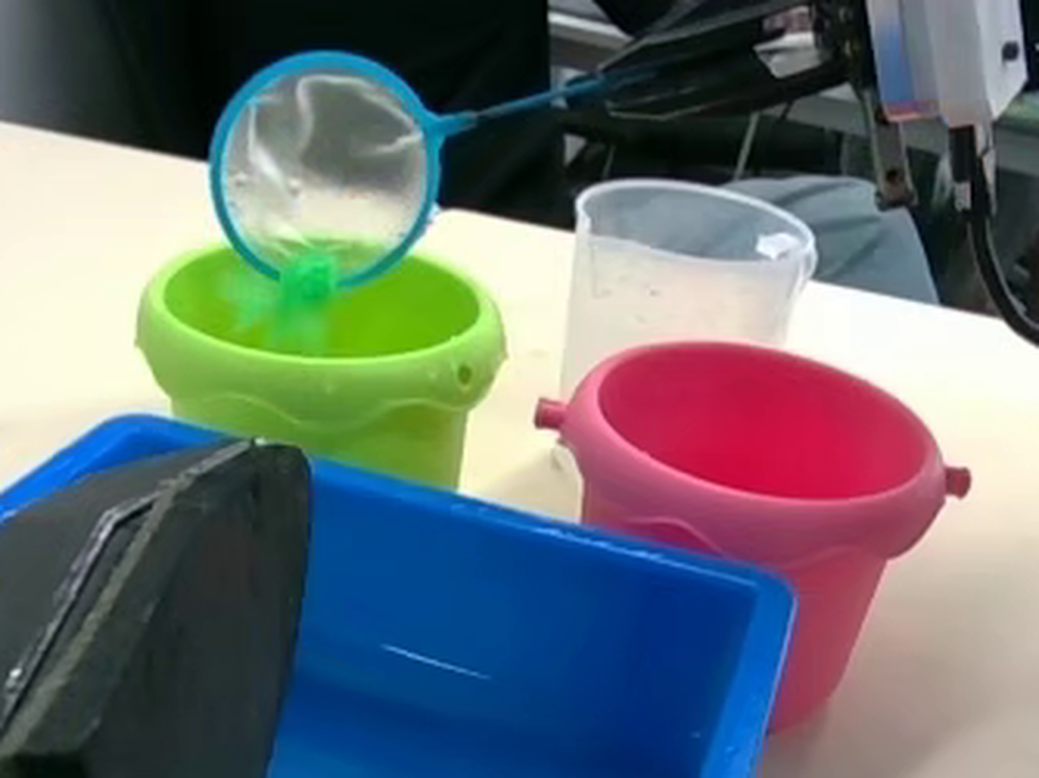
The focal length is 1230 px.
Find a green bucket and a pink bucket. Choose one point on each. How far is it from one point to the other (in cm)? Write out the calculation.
Green bucket: at (203, 300), depth ≈ 37.0 cm
Pink bucket: at (779, 462), depth ≈ 38.4 cm
Gap in the image plane ≈ 18.2 cm
Depth gap = 38.4 − 37.0 = 1.4 cm
Total distance = √(gap in the image plane² + depth gap²) = √(18.2² + 1.4²) = 18.3 cm
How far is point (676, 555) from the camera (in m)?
0.302
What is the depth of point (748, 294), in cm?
36.8
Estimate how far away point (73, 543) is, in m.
0.069
